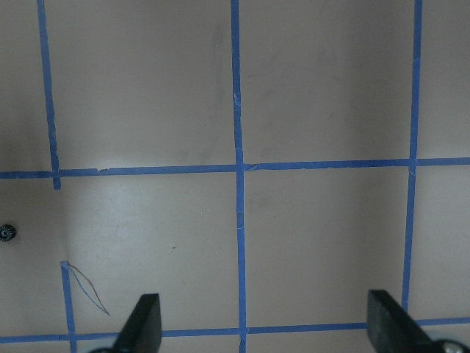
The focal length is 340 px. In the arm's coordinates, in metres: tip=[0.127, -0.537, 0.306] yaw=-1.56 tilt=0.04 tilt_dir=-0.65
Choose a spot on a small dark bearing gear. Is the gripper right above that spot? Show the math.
Small dark bearing gear: at (7, 229)
Where the gripper would land: (239, 201)
Offset right in the picture ≈ -0.316 m
Offset up in the picture ≈ -0.031 m
Picture right, in the arm's axes = (cos(yaw), sin(yaw)) = (cos(-1.56), sin(-1.56)) = (0.011, -1.000)
Picture up, in the arm's axes = (-sin(yaw), cos(yaw)) = (1.000, 0.011)
Move = offset right × picture right + offset up × picture up = -0.316 × (0.011, -1.000) + (-0.031) × (1.000, 0.011) = (-0.034, 0.316) m
New position = tip + move = (0.127, -0.537) + (-0.034, 0.316) = (0.093, -0.221) m
Length of the move = √((-0.034)² + 0.316²) = 0.318 m
Lined up (within 0.02 m)? 0.318 ≥ 0.02, so no
